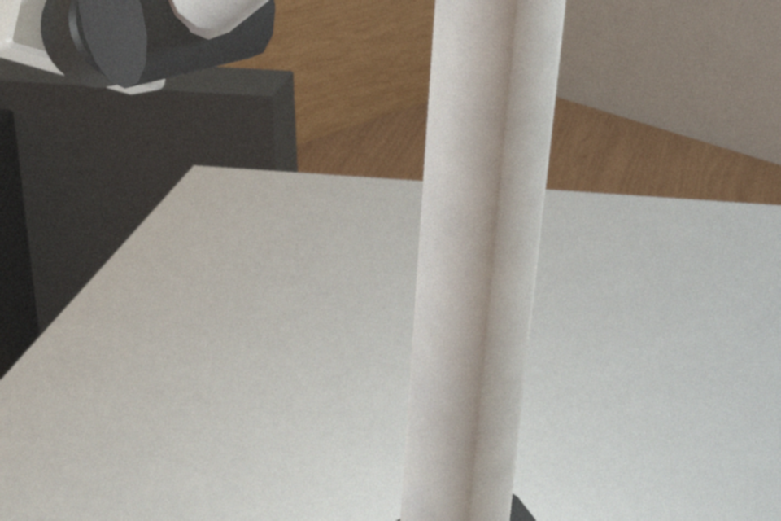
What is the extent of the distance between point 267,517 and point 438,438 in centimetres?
50.0

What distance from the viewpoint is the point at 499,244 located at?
0.727 m

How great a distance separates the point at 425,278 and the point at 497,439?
0.286 feet

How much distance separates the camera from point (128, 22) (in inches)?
32.71

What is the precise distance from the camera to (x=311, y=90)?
4.332 m

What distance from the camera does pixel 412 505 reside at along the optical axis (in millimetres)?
812

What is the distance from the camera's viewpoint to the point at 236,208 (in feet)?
5.875

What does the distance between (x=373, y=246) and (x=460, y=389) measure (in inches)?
36.89

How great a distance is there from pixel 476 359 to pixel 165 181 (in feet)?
7.427

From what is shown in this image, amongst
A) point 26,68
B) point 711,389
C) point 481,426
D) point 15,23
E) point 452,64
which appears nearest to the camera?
point 452,64

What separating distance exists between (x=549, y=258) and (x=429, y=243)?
3.057ft

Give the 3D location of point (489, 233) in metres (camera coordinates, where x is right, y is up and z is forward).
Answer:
(0.042, 0.012, 0.724)

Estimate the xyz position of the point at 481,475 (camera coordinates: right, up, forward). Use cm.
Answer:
(4.2, -10.0, 78.9)

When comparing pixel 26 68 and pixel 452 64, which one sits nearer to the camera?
pixel 452 64

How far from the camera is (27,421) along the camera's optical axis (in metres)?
1.391

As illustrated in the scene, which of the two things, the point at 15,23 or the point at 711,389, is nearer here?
the point at 15,23

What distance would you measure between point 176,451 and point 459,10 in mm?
735

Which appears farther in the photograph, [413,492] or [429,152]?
[413,492]

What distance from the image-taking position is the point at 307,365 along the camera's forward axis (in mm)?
1469

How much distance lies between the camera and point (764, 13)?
406.5 centimetres

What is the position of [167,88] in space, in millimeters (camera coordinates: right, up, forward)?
(-381, 293, 2898)

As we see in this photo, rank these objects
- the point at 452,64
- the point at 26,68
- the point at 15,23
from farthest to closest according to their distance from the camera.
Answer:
the point at 26,68 → the point at 15,23 → the point at 452,64

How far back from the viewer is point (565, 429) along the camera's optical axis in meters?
1.363
